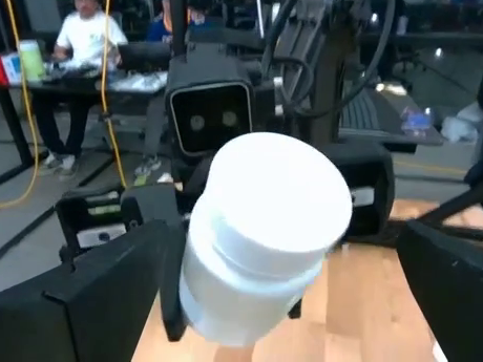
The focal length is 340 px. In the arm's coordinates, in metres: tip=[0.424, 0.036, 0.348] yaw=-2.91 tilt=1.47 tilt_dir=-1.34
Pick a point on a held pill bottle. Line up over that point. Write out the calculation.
Held pill bottle: at (259, 236)
Where the gripper would land: (272, 235)
Error right in the picture ≈ -0.006 m
Error up in the picture ≈ -0.027 m
Picture right, in the arm's axes = (cos(yaw), sin(yaw)) = (cos(-2.91), sin(-2.91)) = (-0.973, -0.230)
Picture up, in the arm's axes = (-sin(yaw), cos(yaw)) = (0.230, -0.973)
Move = error right · picture right + error up · picture up = -0.006 · (-0.973, -0.230) + (-0.027) · (0.230, -0.973) = (0.000, 0.028) m
Target = tip + move = (0.424, 0.036) + (0.000, 0.028) = (0.424, 0.064) m
Length of the move = √(0.000² + 0.028²) = 0.028 m
Lined up already (within 0.02 m)? 0.028 ≥ 0.02, so no
